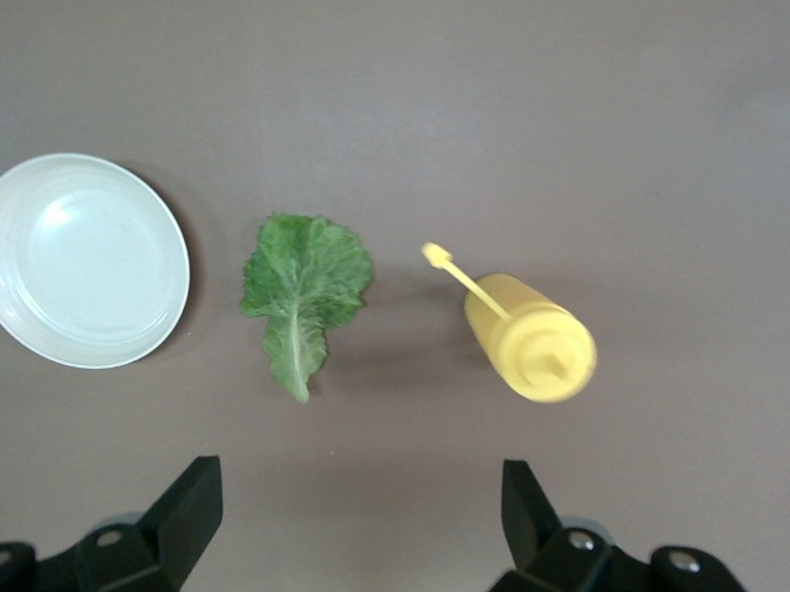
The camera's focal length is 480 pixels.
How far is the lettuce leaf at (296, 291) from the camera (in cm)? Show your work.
True size: about 13.8 cm
Opposite edges: (264, 348), (335, 224)
Size in the image = sqrt((335 - 264)^2 + (348 - 224)^2) = 143 px
Distance = focal length * true size / size in the image = 480 * 13.8 / 143 = 46.3 cm
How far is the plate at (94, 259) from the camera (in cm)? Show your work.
True size: about 19.7 cm
Opposite edges: (95, 158), (95, 368)
Size in the image = 368 - 158 = 210 px
Distance = focal length * true size / size in the image = 480 * 19.7 / 210 = 45.0 cm
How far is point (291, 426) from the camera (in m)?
0.494
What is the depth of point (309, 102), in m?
0.432
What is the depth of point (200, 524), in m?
0.134
